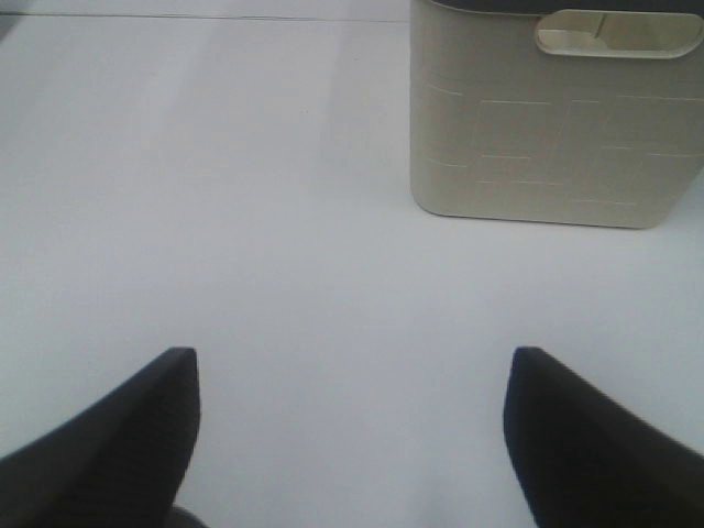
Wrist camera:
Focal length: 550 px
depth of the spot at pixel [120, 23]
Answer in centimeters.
I'd estimate 68.8 cm.
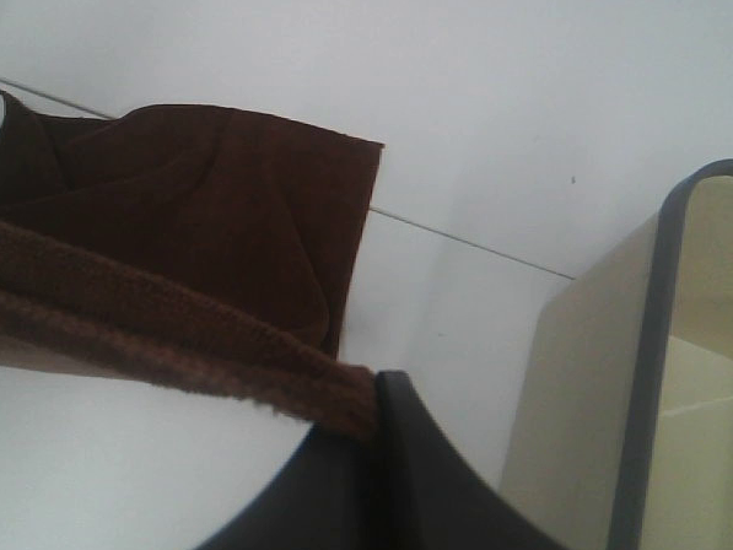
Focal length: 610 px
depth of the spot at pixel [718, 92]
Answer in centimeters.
I'd estimate 63.1 cm.
